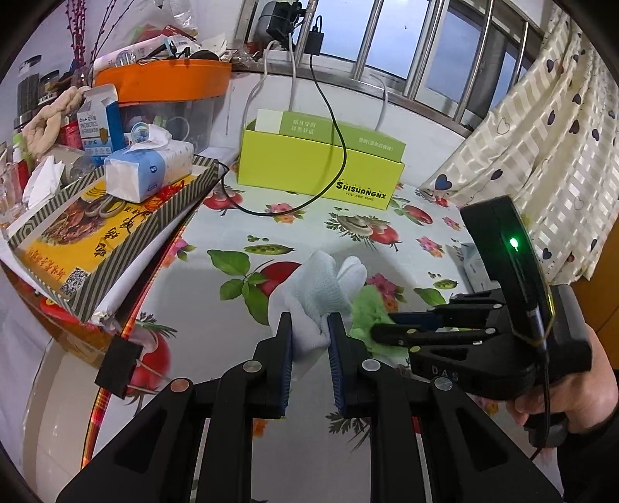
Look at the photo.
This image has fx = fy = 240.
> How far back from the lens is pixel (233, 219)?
~11.7 inches
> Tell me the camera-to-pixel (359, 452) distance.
~5.1 inches
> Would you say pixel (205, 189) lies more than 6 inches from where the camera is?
yes
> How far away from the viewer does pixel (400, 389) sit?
~2.5 inches
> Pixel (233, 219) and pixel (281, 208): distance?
~3.0 inches
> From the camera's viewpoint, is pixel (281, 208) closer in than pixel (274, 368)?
no
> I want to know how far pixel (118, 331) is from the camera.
~6.3 inches
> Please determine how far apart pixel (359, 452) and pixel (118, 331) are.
~8.9 inches
